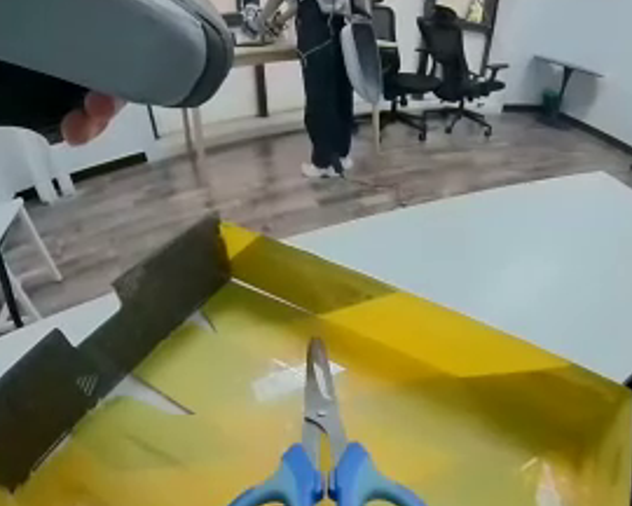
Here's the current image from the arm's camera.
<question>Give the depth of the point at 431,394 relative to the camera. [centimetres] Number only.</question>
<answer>17.3</answer>
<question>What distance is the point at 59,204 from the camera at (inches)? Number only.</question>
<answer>87.5</answer>
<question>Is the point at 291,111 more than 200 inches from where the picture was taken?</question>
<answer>nope</answer>
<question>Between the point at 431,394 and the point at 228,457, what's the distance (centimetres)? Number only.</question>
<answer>11.1</answer>
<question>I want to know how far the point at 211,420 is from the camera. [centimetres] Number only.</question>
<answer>16.1</answer>
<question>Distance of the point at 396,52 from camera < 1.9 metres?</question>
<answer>nope</answer>
